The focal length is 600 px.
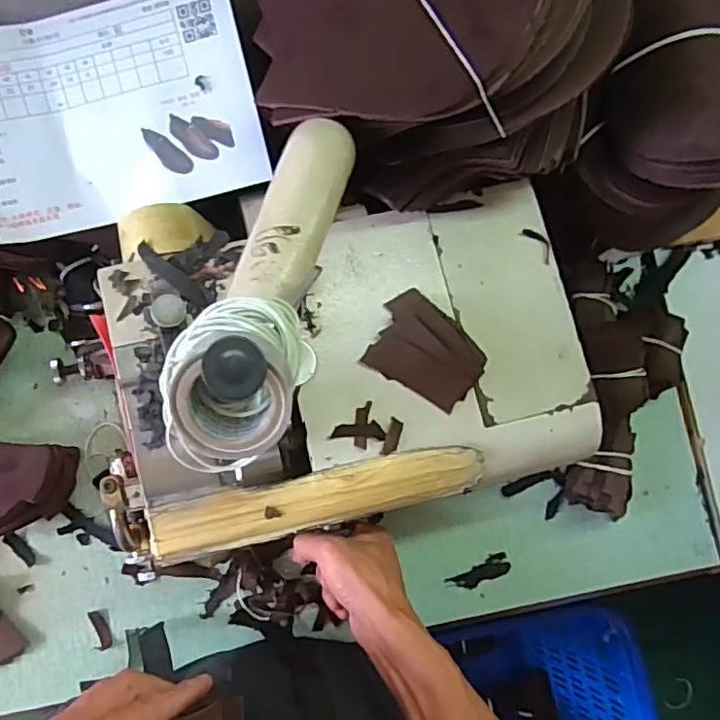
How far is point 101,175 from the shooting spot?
424 mm

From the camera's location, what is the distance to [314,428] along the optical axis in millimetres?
424

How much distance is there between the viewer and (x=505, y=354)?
0.469 meters

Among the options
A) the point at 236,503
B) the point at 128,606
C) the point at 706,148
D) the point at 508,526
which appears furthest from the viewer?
the point at 508,526

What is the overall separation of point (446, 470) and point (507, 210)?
0.675ft

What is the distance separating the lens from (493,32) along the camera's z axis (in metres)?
0.341

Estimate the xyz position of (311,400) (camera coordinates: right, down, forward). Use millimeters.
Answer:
(-38, 30, 427)

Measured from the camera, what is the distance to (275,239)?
0.319m

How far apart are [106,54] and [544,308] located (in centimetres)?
37.6

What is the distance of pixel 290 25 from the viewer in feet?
1.312

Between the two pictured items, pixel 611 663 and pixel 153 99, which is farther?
pixel 611 663

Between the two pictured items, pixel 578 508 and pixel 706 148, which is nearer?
pixel 706 148

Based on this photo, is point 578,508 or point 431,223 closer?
point 431,223

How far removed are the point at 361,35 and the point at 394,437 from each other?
261 mm

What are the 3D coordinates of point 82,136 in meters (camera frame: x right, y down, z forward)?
(-0.207, -0.165, 0.419)

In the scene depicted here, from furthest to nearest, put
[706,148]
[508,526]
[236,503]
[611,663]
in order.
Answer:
[611,663] → [508,526] → [706,148] → [236,503]

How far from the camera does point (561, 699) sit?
1.312 meters

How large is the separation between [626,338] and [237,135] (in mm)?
390

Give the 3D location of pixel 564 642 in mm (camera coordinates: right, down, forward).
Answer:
(398, 574, 1270)

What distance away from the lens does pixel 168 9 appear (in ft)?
1.379

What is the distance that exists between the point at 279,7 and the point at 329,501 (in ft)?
1.115

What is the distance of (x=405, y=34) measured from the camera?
0.361 m

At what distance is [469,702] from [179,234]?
1.245 ft
